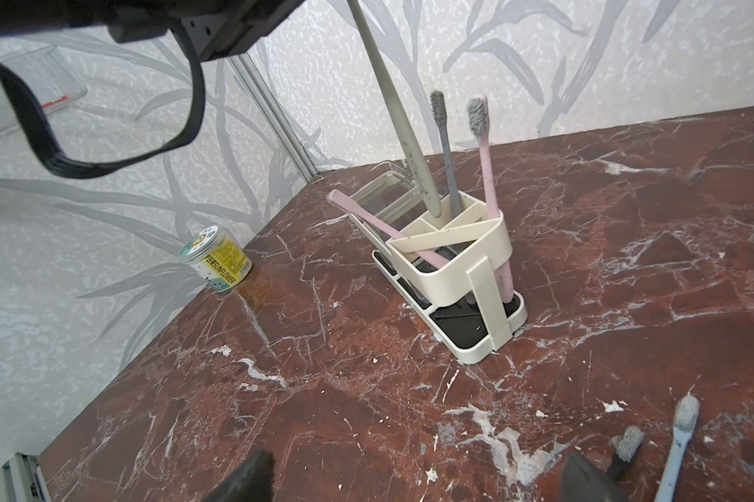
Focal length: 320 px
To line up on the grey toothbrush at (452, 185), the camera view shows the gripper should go up.
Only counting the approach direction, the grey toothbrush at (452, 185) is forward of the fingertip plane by 22.4 cm.
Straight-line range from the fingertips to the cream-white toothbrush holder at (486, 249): 17.2 cm.
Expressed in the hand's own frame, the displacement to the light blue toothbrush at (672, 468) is 15.8 cm to the right, 9.7 cm down and 6.8 cm forward.
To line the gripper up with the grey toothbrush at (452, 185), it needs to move 3.2 cm to the right.
